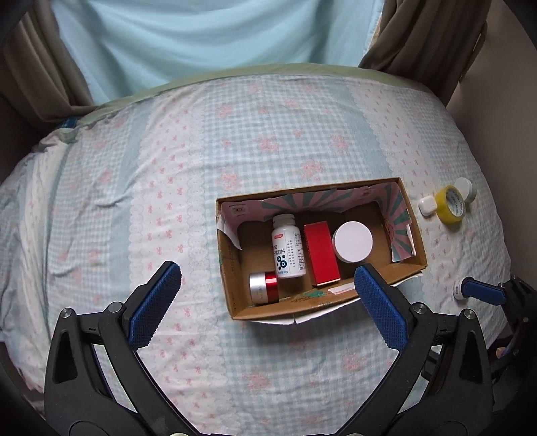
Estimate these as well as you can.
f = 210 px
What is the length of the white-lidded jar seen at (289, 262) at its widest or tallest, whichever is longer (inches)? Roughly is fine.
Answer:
4 in
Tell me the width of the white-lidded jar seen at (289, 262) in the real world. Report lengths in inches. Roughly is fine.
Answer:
2 in
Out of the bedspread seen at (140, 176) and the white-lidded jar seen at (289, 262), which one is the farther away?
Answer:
the bedspread
